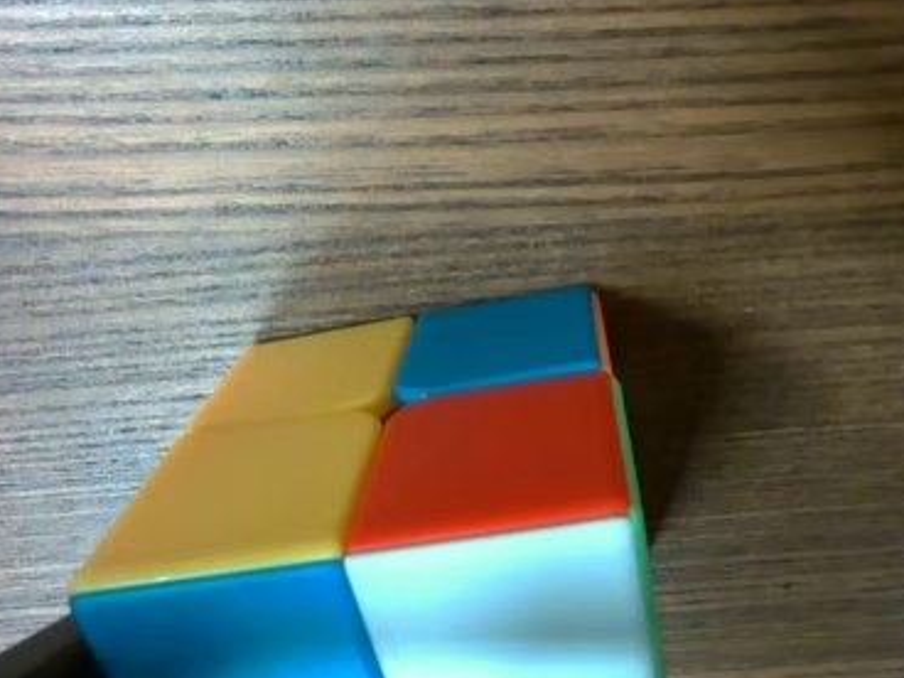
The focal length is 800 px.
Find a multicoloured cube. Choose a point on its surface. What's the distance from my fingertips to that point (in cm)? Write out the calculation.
Where the fingertips would meet: at (560, 601), depth ≈ 9.5 cm
Multicoloured cube: at (362, 595), depth ≈ 6.8 cm
Forward = object depth - fingertip depth = 6.8 - 9.5 = -2.7 cm
Right of the fingertips ≈ -1.7 cm
Down from the fingertips ≈ -1.0 cm
Straight-line distance = √(forward² + right² + down²) = √((-2.7)² + (-1.7)² + (-1.0)²) = 3.3 cm
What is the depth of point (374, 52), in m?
0.10
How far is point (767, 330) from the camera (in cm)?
11.4
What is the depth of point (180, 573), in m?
0.07
